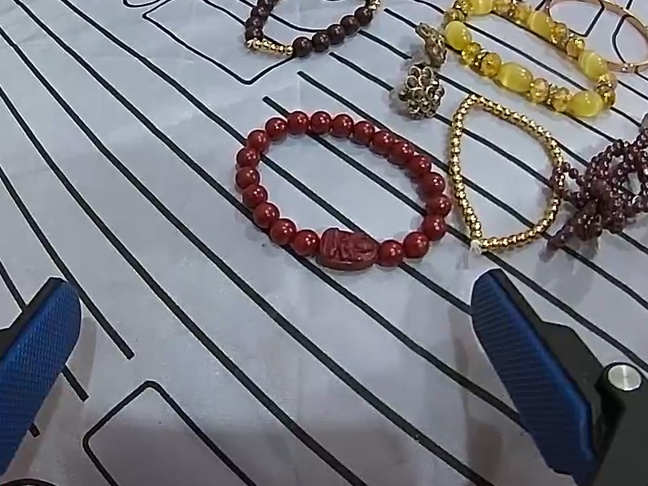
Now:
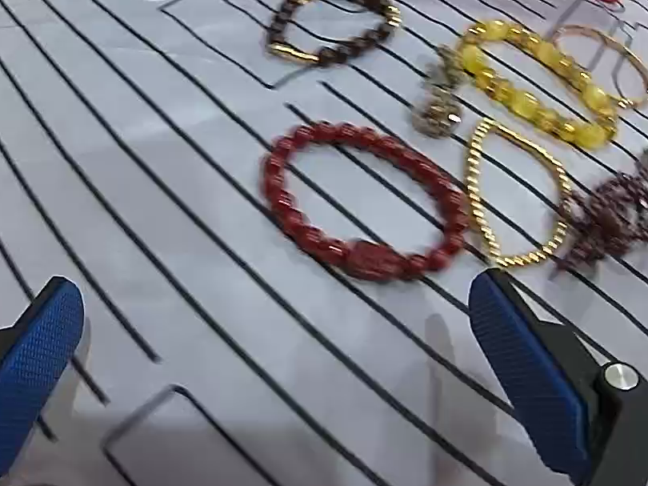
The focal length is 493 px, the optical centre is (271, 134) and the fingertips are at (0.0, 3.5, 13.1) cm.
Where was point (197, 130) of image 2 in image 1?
[175, 131]
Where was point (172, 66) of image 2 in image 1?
[153, 70]
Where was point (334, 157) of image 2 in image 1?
[310, 146]
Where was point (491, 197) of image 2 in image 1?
[476, 176]
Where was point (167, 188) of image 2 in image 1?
[145, 189]
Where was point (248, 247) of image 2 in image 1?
[222, 242]
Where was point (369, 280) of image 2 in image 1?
[344, 270]
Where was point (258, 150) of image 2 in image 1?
[234, 145]
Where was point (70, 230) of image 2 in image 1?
[54, 236]
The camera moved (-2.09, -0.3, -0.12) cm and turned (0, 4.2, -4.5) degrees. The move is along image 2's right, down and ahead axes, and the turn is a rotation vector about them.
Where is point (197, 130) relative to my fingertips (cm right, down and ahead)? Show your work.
Match in image 1: (175, 131)
Lens distortion: small
With the camera's turn undone = (175, 131) rotated by (0, -4.2, 4.5) degrees = (137, 122)
Shift in x = 137 - 197 = -60 px
Pixels from centre = 137 - 271 = -134 px
Depth = (focal length · move right - pixels from centre · move ahead) / shift = (493 · (-2.09) - (-134) · (-0.12)) / (-60) = (-1030.37 - 16.08) / (-60) = -1046.45 / (-60) = 17.4 cm
Right of the camera = (x - centre x) · depth / focal length = (197 - 271) · 17.4 / 493 = -2.6 cm
Down from the camera = (y - centre y) · depth / focal length = (130 - 134) · 17.4 / 493 = -0.1 cm
From the fingertips = (right, down, depth) - fingertips = (-2.6, -0.1, 17.4) - (0.0, 3.5, 13.1) = (-2.6, -3.6, 4.3) cm
Would closing now pinch that exact spot? no
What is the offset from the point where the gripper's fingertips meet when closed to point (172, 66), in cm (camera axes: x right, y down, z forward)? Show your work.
Match in image 1: (153, 70)
Lens distortion: small
With the camera's turn undone = (153, 70) rotated by (0, -4.2, 4.5) degrees = (120, 58)
Shift in x = 120 - 172 = -52 px
Pixels from centre = 120 - 271 = -151 px
Depth = (focal length · move right - pixels from centre · move ahead) / shift = (493 · (-2.09) - (-151) · (-0.12)) / (-52) = (-1030.37 - 18.12) / (-52) = -1048.49 / (-52) = 20.2 cm
Right of the camera = (x - centre x) · depth / focal length = (172 - 271) · 20.2 / 493 = -4.1 cm
Down from the camera = (y - centre y) · depth / focal length = (66 - 134) · 20.2 / 493 = -2.8 cm
From the fingertips = (right, down, depth) - fingertips = (-4.1, -2.8, 20.2) - (0.0, 3.5, 13.1) = (-4.1, -6.3, 7.1) cm
Would closing now pinch that exact spot? no
